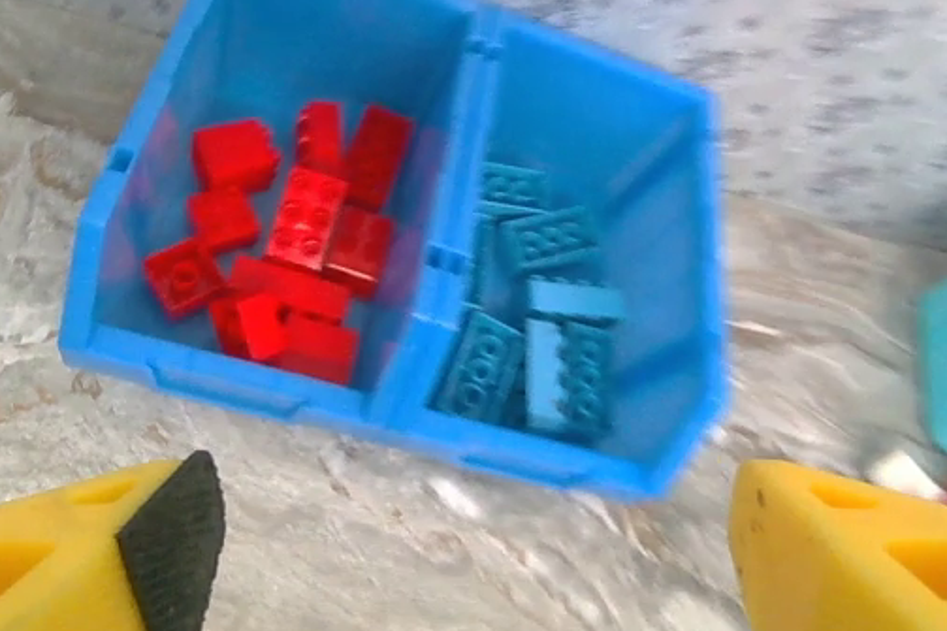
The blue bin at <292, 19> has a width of 0.30 m.
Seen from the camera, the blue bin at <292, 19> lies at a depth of 0.44 m.
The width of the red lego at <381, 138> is 0.03 m.
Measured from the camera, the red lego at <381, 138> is 0.47 m away.
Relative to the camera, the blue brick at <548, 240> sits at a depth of 0.48 m.
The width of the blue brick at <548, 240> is 0.04 m.
